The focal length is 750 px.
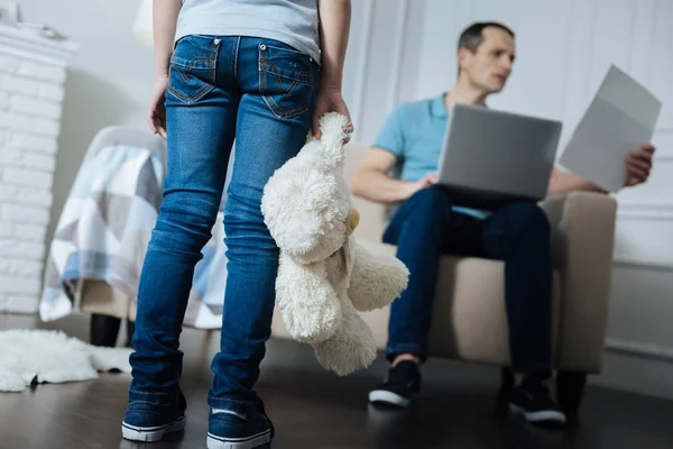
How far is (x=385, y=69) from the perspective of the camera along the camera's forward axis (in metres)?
3.60

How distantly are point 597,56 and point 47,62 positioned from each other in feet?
6.71

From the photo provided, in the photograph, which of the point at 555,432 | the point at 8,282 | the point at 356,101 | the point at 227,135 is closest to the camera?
the point at 227,135

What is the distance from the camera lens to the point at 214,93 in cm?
101

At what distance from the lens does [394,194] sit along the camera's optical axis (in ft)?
6.51

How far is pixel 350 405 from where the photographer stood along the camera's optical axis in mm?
1517

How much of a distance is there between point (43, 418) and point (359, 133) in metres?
2.61

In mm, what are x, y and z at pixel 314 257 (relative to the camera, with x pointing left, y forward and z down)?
(28, 960, 43)

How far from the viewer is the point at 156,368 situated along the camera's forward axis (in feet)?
3.32

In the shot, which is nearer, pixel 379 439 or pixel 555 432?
pixel 379 439

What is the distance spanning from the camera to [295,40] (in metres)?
1.00

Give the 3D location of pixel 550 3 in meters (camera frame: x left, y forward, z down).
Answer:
(-0.85, 2.97, -0.88)

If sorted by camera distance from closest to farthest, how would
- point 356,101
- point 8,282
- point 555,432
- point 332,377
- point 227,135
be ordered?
point 227,135 < point 555,432 < point 332,377 < point 8,282 < point 356,101

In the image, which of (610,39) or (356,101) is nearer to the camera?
(610,39)

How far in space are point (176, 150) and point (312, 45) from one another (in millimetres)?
238

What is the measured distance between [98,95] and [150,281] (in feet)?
7.65

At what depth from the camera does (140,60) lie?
3230mm

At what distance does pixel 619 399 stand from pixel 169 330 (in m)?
1.66

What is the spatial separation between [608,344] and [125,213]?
1.66 metres

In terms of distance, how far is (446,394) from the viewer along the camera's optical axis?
191cm

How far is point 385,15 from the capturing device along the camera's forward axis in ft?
11.8

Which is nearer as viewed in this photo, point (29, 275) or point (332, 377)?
point (332, 377)

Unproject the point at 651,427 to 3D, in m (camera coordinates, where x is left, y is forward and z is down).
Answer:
(-0.73, 1.73, 0.47)
